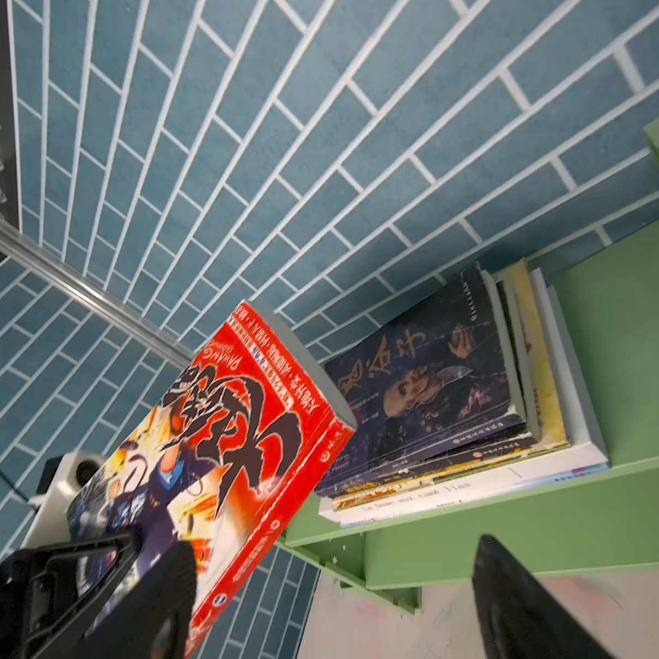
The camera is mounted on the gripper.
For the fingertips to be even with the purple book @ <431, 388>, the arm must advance 20.1 centimetres.
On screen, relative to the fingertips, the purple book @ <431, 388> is higher.
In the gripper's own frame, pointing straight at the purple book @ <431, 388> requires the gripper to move down.
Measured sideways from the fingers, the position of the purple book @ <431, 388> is 8.8 centimetres to the right.
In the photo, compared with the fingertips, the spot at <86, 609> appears lower.
